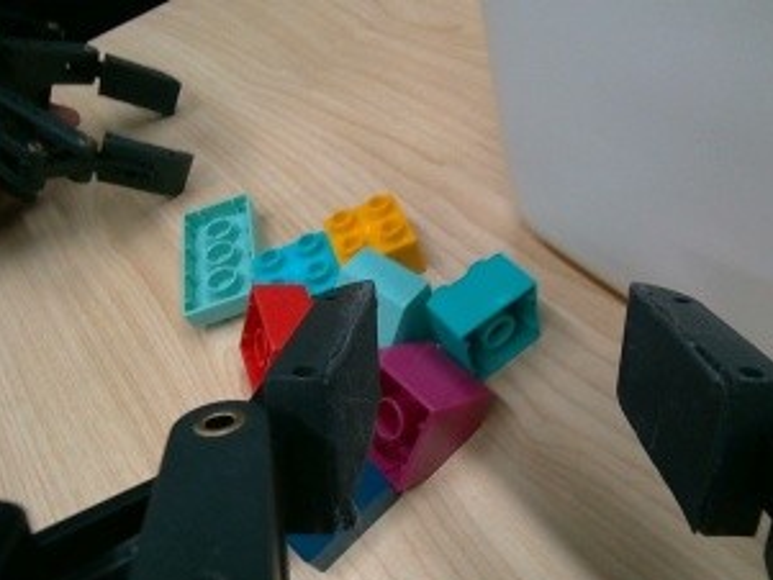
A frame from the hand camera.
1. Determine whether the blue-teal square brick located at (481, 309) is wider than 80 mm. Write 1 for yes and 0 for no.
0
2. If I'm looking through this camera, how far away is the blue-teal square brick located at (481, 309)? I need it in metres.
0.175 m
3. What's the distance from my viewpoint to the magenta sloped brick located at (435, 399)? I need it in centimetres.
16.3 cm
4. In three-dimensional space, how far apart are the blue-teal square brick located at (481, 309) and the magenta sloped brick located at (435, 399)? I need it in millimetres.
32 mm
